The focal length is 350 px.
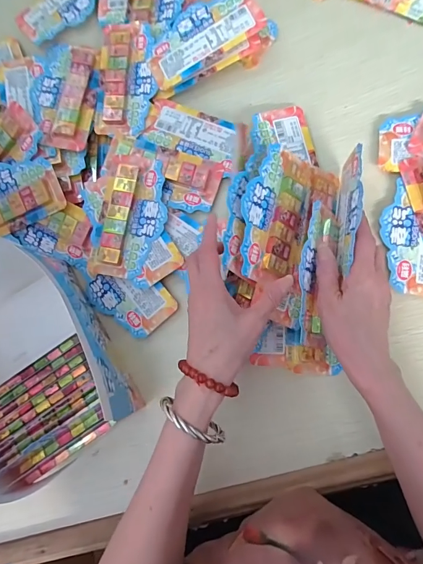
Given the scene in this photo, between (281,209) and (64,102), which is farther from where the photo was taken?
(64,102)

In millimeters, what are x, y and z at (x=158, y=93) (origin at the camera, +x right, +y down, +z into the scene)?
(-66, -236, 442)

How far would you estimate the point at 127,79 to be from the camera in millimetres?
439

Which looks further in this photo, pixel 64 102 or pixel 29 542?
pixel 64 102

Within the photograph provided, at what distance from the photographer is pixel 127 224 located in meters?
0.411

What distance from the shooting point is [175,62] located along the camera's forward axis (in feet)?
1.420

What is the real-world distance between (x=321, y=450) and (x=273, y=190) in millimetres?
278

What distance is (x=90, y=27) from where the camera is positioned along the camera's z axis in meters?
0.475

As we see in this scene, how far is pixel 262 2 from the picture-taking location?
0.441 metres

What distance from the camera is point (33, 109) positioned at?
1.425 feet

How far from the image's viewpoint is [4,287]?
477 millimetres

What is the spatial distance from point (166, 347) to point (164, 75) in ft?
1.085

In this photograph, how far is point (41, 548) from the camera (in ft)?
1.262

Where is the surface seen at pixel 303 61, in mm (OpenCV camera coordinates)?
(113, -269, 432)

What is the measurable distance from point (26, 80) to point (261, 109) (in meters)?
0.297

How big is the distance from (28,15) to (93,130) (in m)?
0.204

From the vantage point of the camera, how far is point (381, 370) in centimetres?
30.2

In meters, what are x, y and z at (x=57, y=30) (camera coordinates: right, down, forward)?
(-0.208, -0.338, 0.476)

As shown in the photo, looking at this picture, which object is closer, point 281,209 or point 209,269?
point 209,269

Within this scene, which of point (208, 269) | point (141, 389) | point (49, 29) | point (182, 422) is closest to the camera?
point (182, 422)

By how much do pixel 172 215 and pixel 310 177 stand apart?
0.537 ft

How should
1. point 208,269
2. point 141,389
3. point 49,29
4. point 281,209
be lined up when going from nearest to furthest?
point 208,269, point 281,209, point 141,389, point 49,29

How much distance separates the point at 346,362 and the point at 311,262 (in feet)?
0.326
